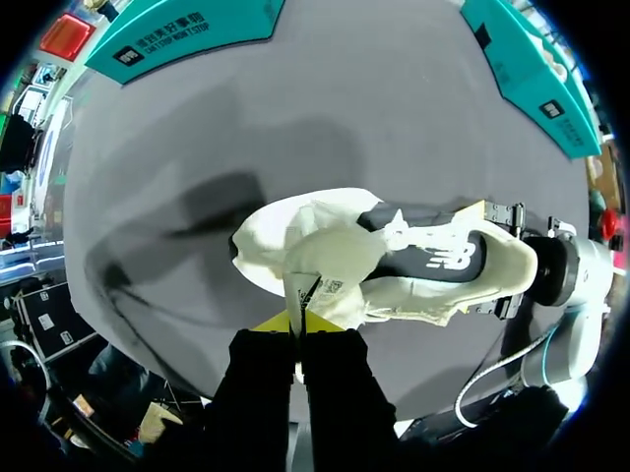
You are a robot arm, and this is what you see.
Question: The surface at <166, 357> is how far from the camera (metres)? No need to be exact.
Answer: 0.26 metres.

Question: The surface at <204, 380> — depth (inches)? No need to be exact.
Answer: 10 inches, roughly.

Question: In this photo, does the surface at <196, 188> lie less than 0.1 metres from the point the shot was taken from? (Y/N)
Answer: N.

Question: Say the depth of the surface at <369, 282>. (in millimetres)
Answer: 191 millimetres.

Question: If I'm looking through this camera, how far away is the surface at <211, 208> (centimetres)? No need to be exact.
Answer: I'd say 23 centimetres.

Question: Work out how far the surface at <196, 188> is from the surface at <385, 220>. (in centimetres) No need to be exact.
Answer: roughly 22 centimetres

